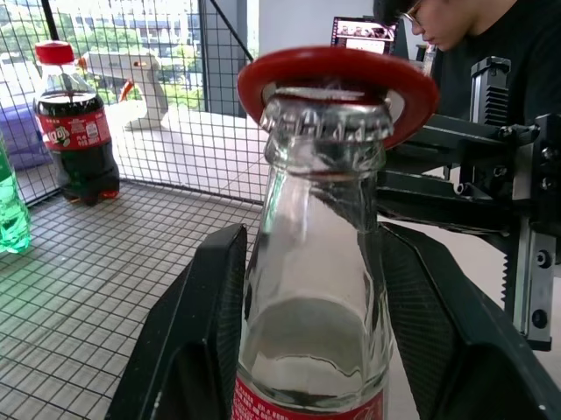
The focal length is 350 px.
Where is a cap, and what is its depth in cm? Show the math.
Position in the image: (57, 52)
Endpoints: (54, 41), (54, 64)
Size in pixels = 64 - 41 = 23 px
Real size ≈ 2.0 cm
Depth = focal length × real size / size in pixels = 350 × 2.0 / 23 = 30.4 cm
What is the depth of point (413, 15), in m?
0.780
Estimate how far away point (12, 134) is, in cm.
38.4
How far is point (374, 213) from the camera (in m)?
0.093
